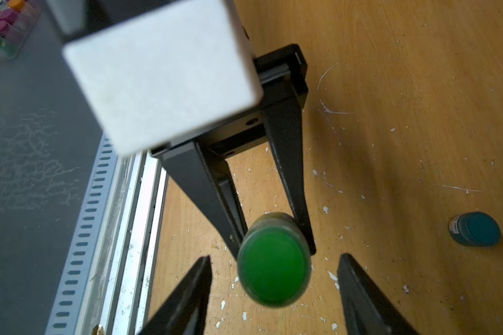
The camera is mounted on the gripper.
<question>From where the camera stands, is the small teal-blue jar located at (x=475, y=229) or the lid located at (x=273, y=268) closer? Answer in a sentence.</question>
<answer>In the comparison between the small teal-blue jar located at (x=475, y=229) and the lid located at (x=273, y=268), the closer to the camera is the lid.</answer>
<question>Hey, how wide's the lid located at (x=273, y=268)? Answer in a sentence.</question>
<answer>From the image, the width of the lid located at (x=273, y=268) is estimated at 31 millimeters.</answer>
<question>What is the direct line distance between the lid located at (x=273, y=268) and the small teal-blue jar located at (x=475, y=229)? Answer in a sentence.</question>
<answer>Measured point to point, the lid located at (x=273, y=268) and the small teal-blue jar located at (x=475, y=229) are 265 millimeters apart.</answer>
